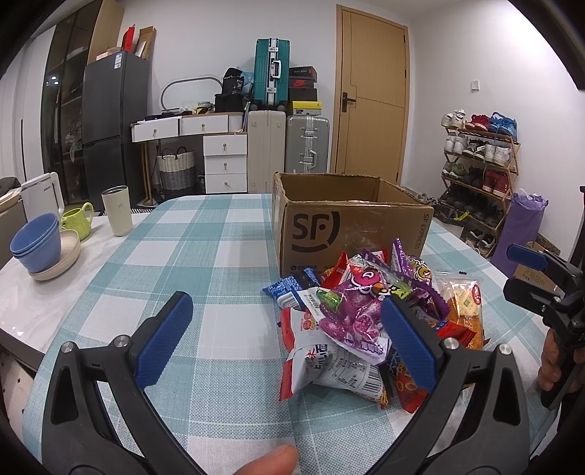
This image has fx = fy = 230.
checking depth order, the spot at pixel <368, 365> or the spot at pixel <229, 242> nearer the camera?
The spot at pixel <368, 365>
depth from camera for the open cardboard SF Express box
0.310 m
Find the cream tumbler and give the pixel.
<117, 210>
